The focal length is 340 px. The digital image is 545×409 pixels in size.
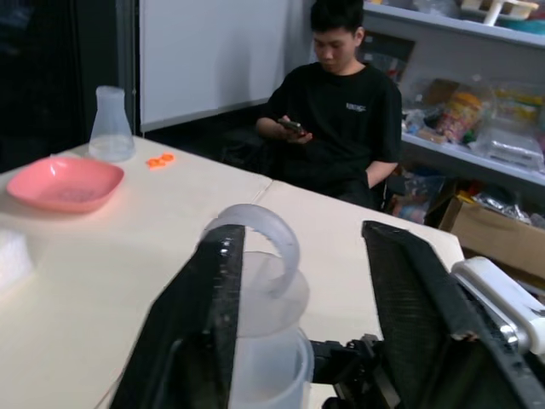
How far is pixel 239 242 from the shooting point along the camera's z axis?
88 millimetres

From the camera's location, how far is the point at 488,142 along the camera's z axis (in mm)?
1355

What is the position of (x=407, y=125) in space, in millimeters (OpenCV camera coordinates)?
(602, -354, 1489)

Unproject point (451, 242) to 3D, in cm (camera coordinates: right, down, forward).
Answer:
(35.3, 7.3, 65.5)

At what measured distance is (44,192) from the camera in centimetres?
52.0

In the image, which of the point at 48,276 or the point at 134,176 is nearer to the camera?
the point at 48,276

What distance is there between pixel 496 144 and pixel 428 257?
60.65 inches

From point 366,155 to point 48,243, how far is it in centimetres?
100.2

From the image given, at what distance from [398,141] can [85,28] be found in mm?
1040

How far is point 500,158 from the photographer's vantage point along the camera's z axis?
1.346m

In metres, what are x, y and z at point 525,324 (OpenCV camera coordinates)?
(0.097, 0.046, 0.127)

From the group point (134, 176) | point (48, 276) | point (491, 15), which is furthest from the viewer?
point (491, 15)

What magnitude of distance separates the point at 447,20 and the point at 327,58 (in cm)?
56.1

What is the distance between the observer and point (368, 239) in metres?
0.102

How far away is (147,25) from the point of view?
36.73 inches

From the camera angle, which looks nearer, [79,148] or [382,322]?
[382,322]

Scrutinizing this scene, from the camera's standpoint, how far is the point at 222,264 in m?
0.073

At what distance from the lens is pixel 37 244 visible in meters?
0.431

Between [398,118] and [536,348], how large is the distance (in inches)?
45.80

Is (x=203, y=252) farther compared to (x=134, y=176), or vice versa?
(x=134, y=176)

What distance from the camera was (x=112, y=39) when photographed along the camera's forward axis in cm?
90.5

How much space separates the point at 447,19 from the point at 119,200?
1365mm

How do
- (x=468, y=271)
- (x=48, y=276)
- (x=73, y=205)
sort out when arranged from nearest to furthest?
(x=468, y=271)
(x=48, y=276)
(x=73, y=205)
